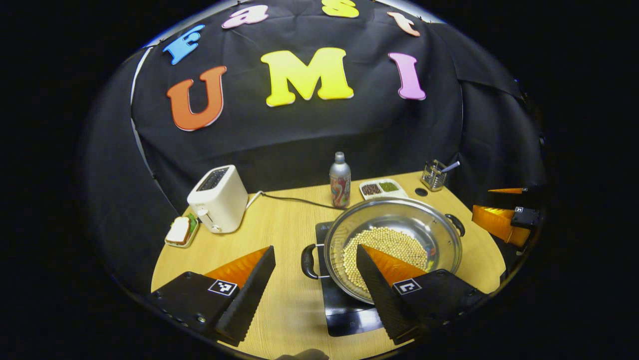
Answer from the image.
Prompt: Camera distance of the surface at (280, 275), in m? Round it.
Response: 0.28 metres

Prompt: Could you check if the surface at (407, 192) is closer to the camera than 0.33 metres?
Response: No

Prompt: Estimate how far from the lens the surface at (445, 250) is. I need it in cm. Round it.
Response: 22 centimetres

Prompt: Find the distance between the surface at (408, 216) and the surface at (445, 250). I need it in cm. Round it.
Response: 13 centimetres

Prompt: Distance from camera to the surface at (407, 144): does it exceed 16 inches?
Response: Yes

